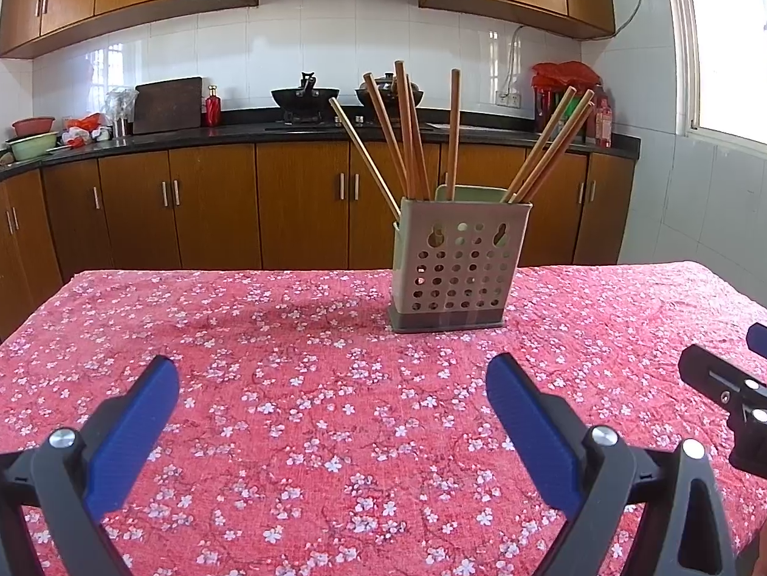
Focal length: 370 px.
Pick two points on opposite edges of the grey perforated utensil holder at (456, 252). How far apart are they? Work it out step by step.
True size: about 15.1 cm
Edge pixels: (456, 329), (464, 186)
Apparent size = sqrt((464 - 456)^2 + (329 - 186)^2) = 143 px
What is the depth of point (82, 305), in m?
0.399
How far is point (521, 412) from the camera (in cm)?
8.4
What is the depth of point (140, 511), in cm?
17.0
